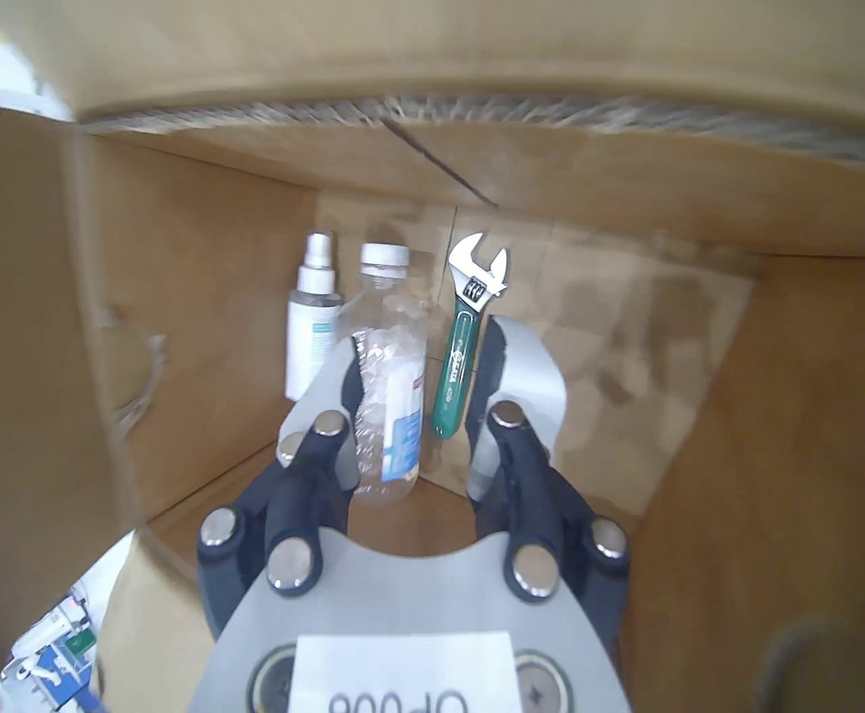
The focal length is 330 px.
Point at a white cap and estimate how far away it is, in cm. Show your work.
Pixel: (380, 258)
Edge pixels: (360, 258), (408, 262)
Size in pixels = sqrt((408 - 360)^2 + (262 - 258)^2) = 48 px
True size: about 2.8 cm
Depth = focal length * true size / size in pixels = 330 * 2.8 / 48 = 19.2 cm
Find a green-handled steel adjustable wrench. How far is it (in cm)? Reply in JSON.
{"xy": [476, 285], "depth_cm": 20.9}
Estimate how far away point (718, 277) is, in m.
0.16
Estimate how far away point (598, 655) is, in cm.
4.8
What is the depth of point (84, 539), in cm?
15.8
